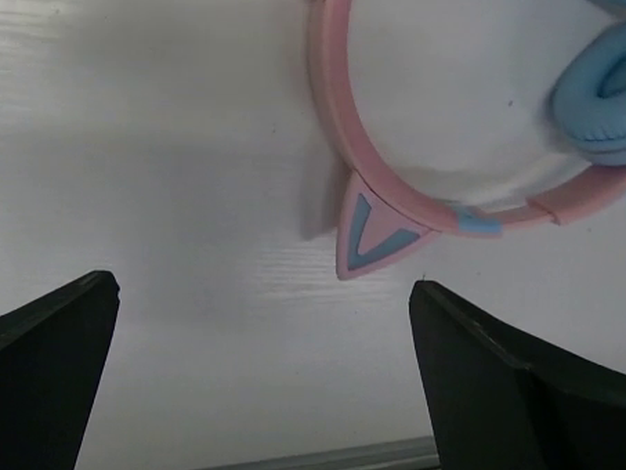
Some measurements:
[request] is the camera less than 20 inches away from the point at [373, 39]
1: No 2: Yes
[reply] 2: Yes
[request] is the camera less than 9.9 inches away from the point at [423, 329]
1: Yes 2: No
[reply] 1: Yes
[request] is the camera less than 3.6 inches away from the point at [29, 206]
1: Yes 2: No
[reply] 2: No
[request] is the camera less than 6.1 inches away from the point at [318, 21]
1: No 2: Yes
[reply] 1: No
[request] is the camera less than 25 inches away from the point at [527, 290]
1: No 2: Yes
[reply] 2: Yes
[request] is the camera less than 20 inches away from the point at [120, 443]
1: No 2: Yes
[reply] 2: Yes
[request] From where this photo was taken, how far away is the point at [514, 387]?
1: 1.6 inches 2: 2.3 inches 3: 3.4 inches 4: 1.1 inches
[reply] 3: 3.4 inches
